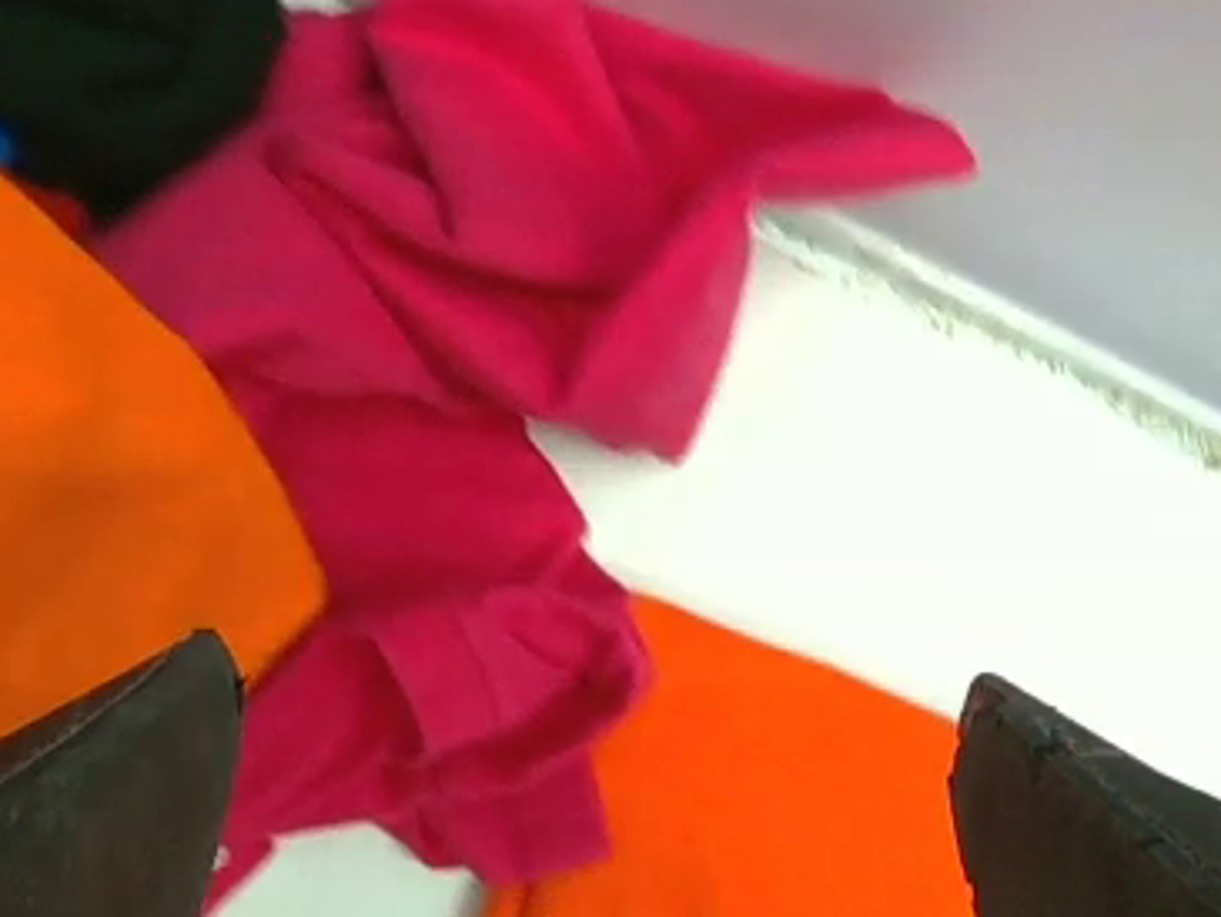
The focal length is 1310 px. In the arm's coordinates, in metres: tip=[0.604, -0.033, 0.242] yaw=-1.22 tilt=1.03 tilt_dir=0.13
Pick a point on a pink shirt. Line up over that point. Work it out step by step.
Pink shirt: pixel (490, 289)
Spot straight below the gripper: (348, 699)
Error right in the picture ≈ 0.023 m
Error up in the picture ≈ 0.092 m
Picture right, in the arm's axes = (cos(yaw), sin(yaw)) = (cos(-1.22), sin(-1.22)) = (0.344, -0.939)
Picture up, in the arm's axes = (-sin(yaw), cos(yaw)) = (0.939, 0.344)
Move = error right × picture right + error up × picture up = 0.023 × (0.344, -0.939) + 0.092 × (0.939, 0.344) = (0.094, 0.010) m
Target = tip + move = (0.604, -0.033) + (0.094, 0.010) = (0.698, -0.023) m
Length of the move = √(0.094² + 0.010²) = 0.095 m
Lined up already (within 0.02 m)? 0.095 ≥ 0.02, so no
